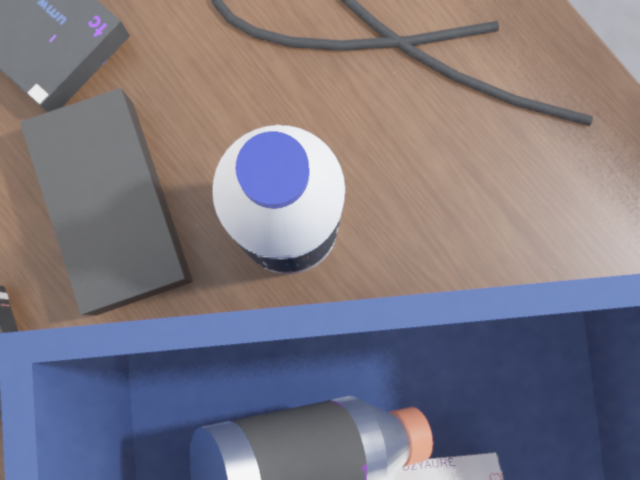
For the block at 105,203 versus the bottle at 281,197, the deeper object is the block.
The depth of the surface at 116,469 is 445 millimeters.
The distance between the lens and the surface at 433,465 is 458 millimeters.
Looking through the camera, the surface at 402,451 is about 431 millimeters away.
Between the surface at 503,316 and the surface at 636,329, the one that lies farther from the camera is the surface at 636,329.
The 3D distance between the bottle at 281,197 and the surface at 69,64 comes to 224 millimeters.
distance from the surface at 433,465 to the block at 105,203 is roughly 237 millimeters
